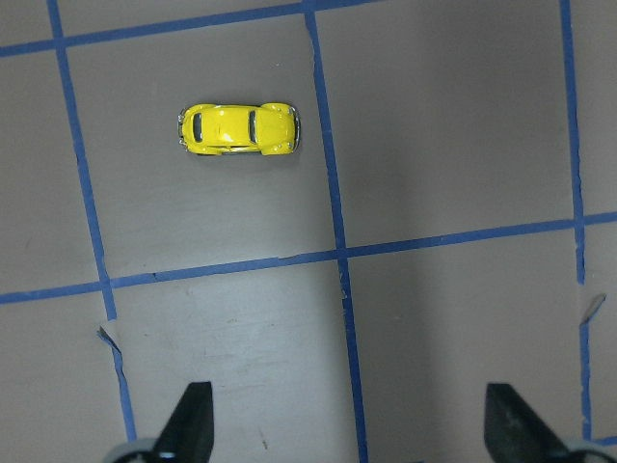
dist the surface at [172, 89] to the surface at [111, 336] ... 23.9 cm
the surface at [6, 403] camera distance ... 44.0 cm
depth of the surface at [371, 112] ... 40.6 cm
estimated 3D distance, the surface at [170, 177] to the surface at [371, 112] ... 19.2 cm
d(the surface at [255, 185], the surface at [469, 443]) ... 33.8 cm
camera-nearest of the surface at [172, 89] and the surface at [469, 443] ... the surface at [172, 89]
